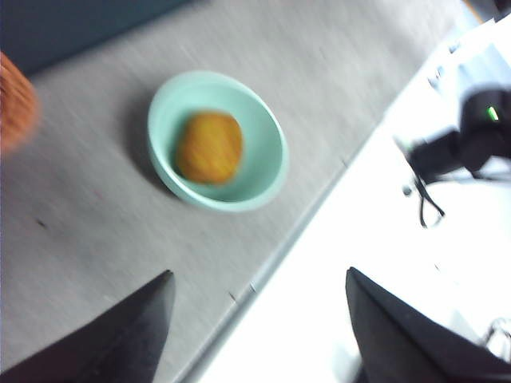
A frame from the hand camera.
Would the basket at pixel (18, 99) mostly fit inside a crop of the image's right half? no
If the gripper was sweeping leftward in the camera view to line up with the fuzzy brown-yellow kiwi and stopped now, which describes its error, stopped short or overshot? stopped short
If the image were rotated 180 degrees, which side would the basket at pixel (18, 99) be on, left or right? right
